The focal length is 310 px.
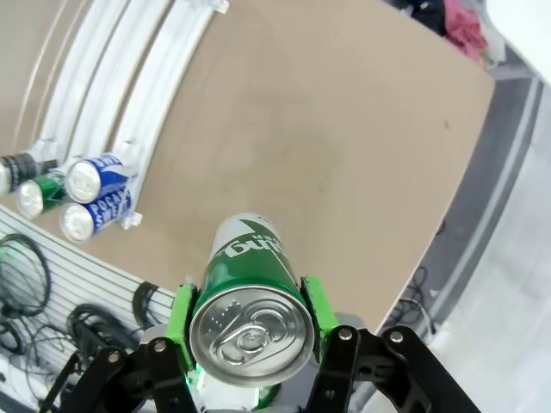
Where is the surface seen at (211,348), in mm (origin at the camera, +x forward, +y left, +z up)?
(112, 25, -53)

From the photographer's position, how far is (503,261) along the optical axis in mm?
1325

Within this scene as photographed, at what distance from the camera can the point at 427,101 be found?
0.456 metres

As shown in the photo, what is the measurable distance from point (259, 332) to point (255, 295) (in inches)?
0.61

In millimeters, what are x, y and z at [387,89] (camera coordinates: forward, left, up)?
(450, -178, 197)

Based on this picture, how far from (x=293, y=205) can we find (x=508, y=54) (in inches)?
65.76

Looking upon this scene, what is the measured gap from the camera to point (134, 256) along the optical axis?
49.4 centimetres

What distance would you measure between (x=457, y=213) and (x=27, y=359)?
6.461 feet

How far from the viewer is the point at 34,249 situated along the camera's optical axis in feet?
2.044

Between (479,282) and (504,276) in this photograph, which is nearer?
(504,276)

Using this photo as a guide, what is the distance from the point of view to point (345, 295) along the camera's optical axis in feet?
1.759

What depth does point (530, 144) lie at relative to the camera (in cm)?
133.0

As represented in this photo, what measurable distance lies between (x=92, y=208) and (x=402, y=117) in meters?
0.472

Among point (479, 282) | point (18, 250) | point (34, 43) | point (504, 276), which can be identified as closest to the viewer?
point (34, 43)

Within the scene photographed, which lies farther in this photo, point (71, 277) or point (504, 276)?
point (504, 276)

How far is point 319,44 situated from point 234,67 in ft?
0.442

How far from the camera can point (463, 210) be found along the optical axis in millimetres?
1443

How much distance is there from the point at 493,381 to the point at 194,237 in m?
1.478

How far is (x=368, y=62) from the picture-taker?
17.19 inches

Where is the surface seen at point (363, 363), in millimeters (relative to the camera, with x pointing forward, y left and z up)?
(94, -29, -50)

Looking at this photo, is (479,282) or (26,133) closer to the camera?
(26,133)

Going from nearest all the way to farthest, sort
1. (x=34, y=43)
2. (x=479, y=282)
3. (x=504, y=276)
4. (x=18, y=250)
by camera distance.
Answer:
(x=34, y=43) → (x=18, y=250) → (x=504, y=276) → (x=479, y=282)

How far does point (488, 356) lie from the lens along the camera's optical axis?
1.164m
